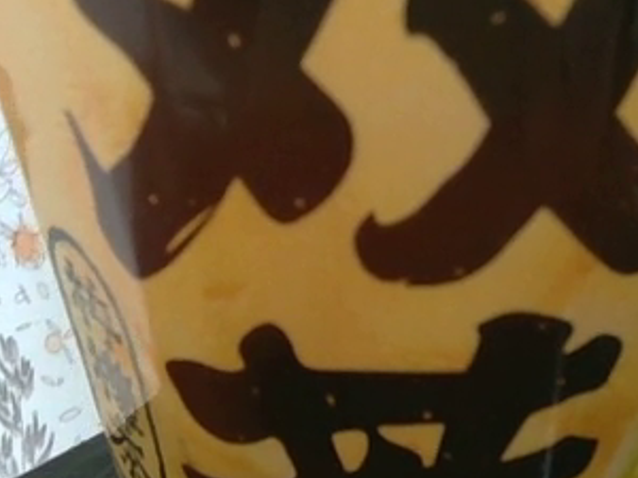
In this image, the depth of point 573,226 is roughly 5 centimetres.
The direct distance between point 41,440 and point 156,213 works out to 39 centimetres.
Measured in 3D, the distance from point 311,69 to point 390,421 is 3 centimetres.
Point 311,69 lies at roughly 5 centimetres from the camera.
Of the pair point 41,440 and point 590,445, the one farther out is point 41,440.
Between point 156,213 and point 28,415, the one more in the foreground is point 156,213.
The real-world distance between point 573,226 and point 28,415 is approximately 41 centimetres.
